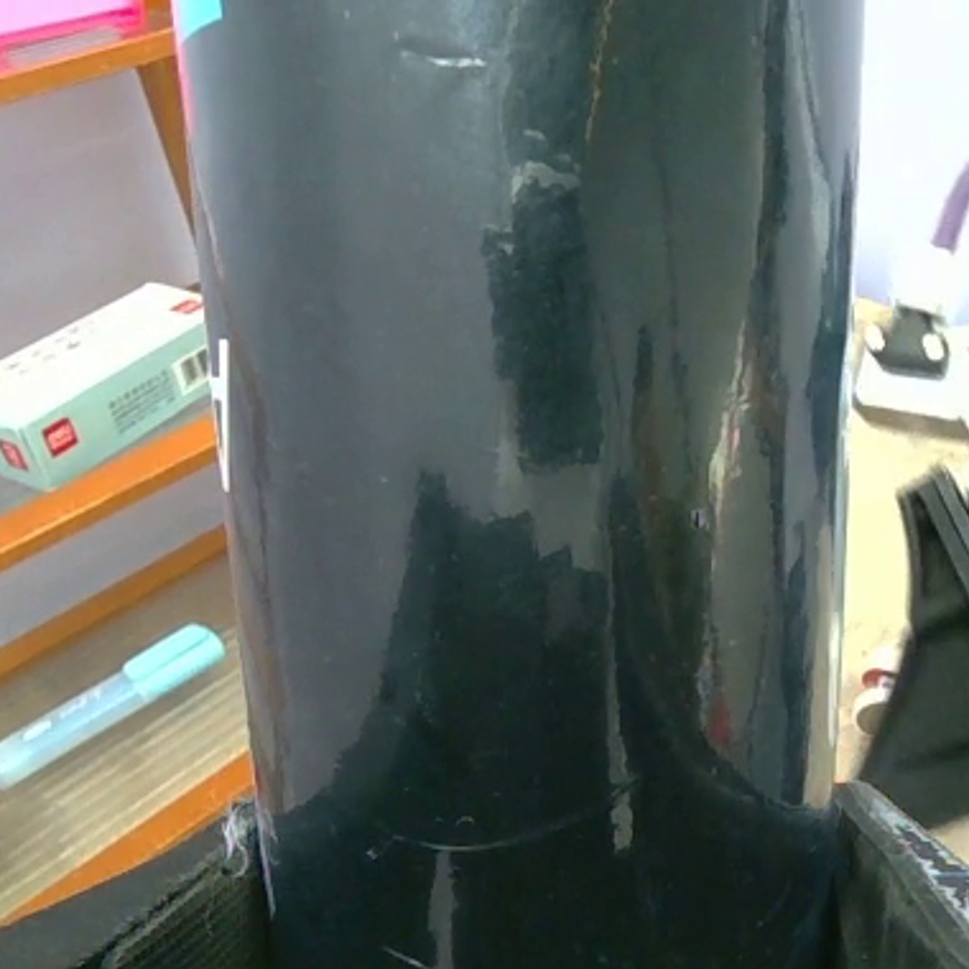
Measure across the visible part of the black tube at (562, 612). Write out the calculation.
True size: about 5.5 cm
Edges: (240, 612), (832, 612)
Apparent size = 832 - 240 = 592 px
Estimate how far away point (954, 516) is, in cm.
31.2
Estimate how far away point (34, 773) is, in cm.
51.3
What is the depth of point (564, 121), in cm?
7.8
